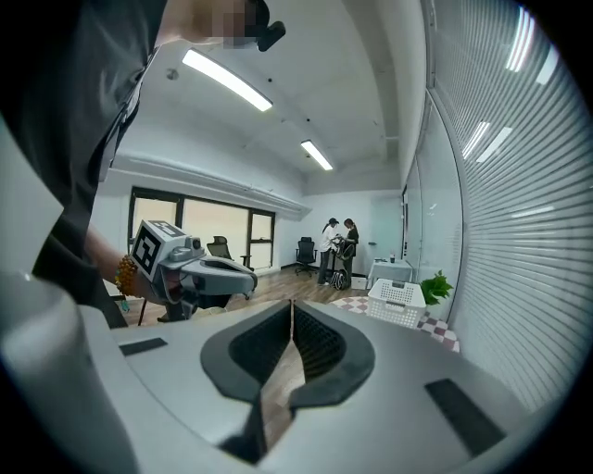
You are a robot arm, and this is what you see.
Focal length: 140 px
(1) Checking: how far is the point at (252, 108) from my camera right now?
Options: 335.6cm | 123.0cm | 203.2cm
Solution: 203.2cm
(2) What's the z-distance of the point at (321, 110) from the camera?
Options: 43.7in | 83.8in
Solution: 83.8in
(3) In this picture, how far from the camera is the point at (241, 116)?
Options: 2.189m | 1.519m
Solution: 2.189m
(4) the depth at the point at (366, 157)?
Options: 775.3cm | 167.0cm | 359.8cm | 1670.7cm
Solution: 359.8cm
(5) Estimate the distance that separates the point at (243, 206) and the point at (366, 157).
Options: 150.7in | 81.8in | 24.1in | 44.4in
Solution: 150.7in
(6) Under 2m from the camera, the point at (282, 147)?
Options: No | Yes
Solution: No
